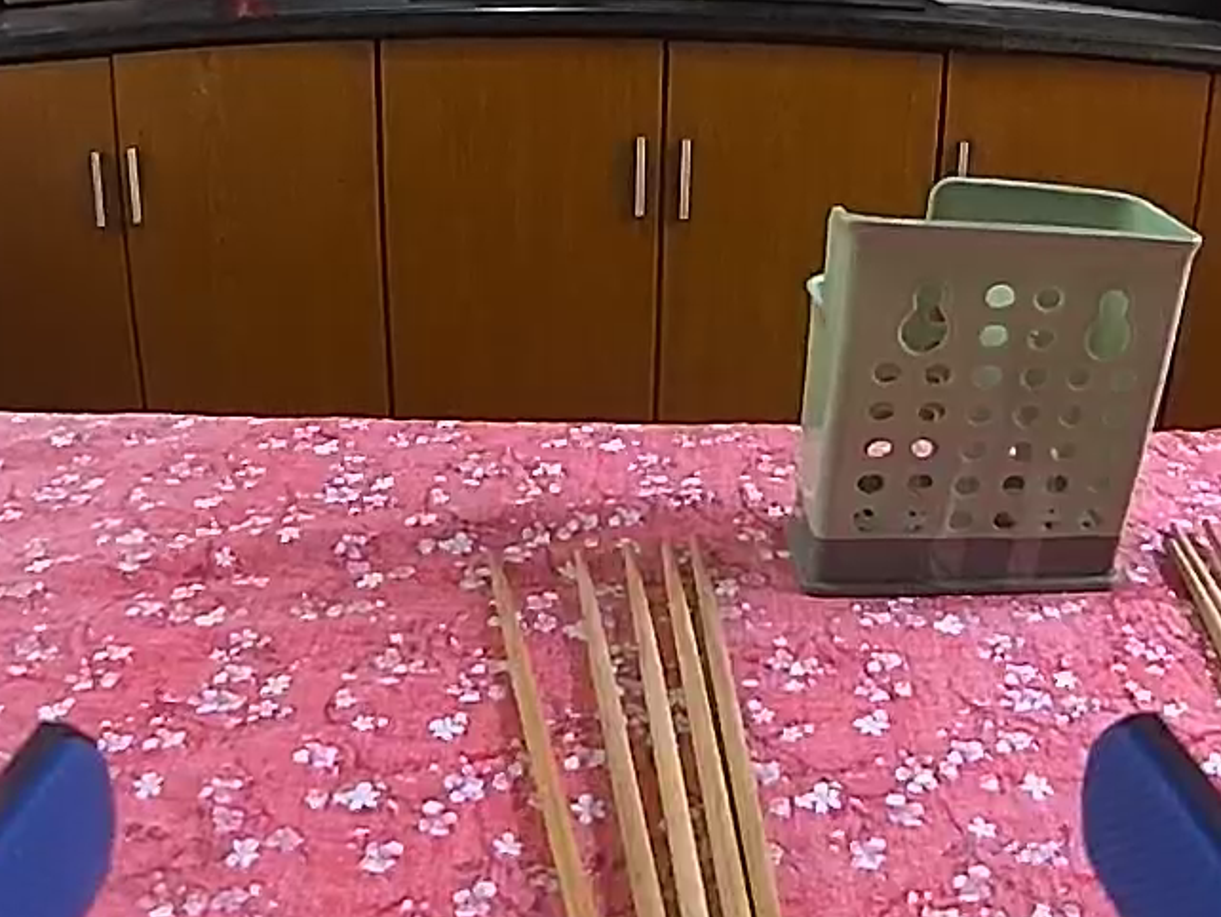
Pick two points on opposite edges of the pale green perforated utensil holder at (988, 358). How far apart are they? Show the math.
Real size ≈ 15.5 cm
Opposite edges: (978, 591), (1009, 183)
Apparent size = √((1009 - 978)² + (591 - 183)²) = 409 px
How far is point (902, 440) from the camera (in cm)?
40.0
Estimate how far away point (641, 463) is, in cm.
51.7
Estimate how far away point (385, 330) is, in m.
1.626
